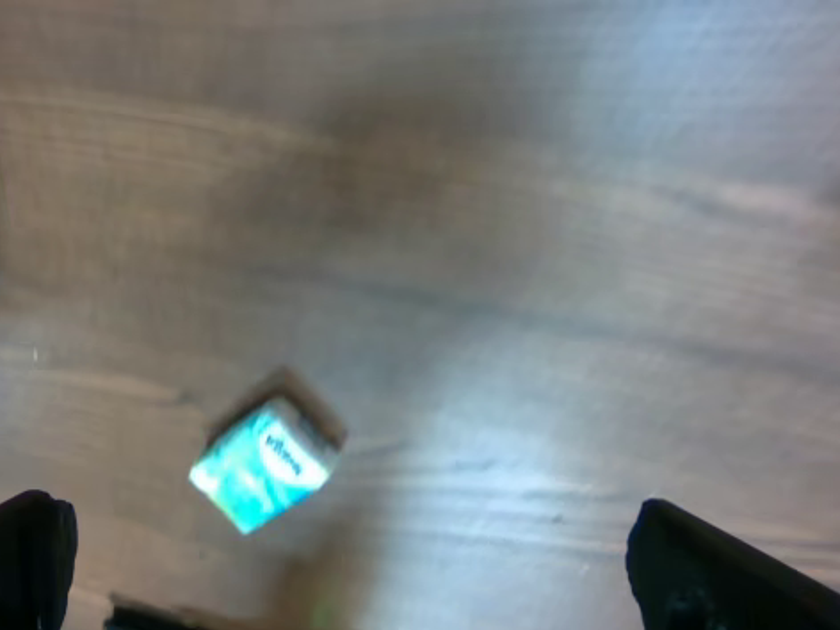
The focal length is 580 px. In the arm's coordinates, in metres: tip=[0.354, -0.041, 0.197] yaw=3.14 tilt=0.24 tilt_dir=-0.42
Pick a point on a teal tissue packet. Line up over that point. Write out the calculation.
Teal tissue packet: at (264, 465)
Where the gripper would land: (435, 249)
Gap right in the image ≈ -0.086 m
Gap up in the image ≈ -0.123 m
Image right, in the arm's axes = (cos(yaw), sin(yaw)) = (cos(3.14), sin(3.14)) = (-1.000, 0.002)
Image up, in the arm's axes = (-sin(yaw), cos(yaw)) = (-0.002, -1.000)
Move = gap right × image right + gap up × image up = -0.086 × (-1.000, 0.002) + (-0.123) × (-0.002, -1.000) = (0.086, 0.123) m
Goal = tip + move = (0.354, -0.041) + (0.086, 0.123) = (0.440, 0.082) m
Length of the move = √(0.086² + 0.123²) = 0.150 m
Lined up already (within 0.02 m)? 0.150 ≥ 0.02, so no
